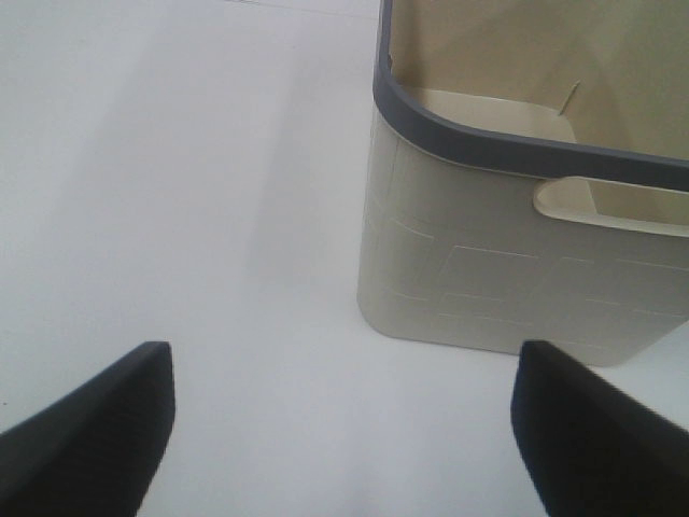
the beige rectangular plastic bin near <484, 280> left or right of hand ... Right.
the beige rectangular plastic bin near <484, 280> approach depth from the gripper tips ... 18.3 cm.
